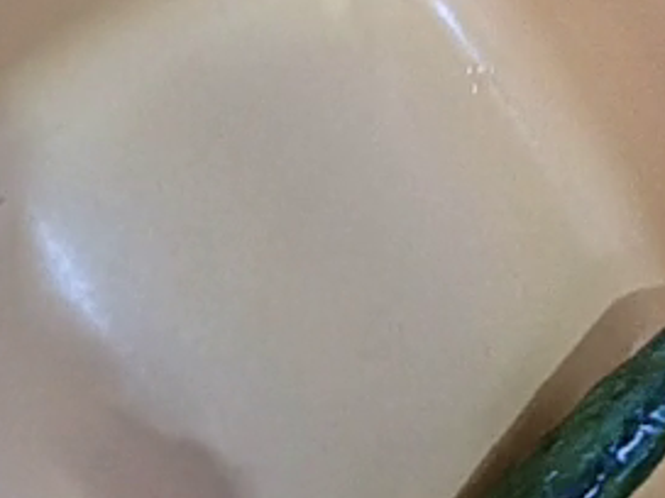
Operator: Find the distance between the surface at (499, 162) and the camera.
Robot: Depth: 8.1 inches.
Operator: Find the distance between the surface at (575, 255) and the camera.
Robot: Depth: 8.4 inches.
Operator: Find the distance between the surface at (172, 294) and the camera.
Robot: Depth: 6.9 inches.
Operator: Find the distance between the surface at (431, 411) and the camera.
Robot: Depth: 7.8 inches.
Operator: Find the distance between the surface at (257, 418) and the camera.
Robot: Depth: 7.2 inches.
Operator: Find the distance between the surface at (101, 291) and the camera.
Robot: Depth: 6.7 inches.
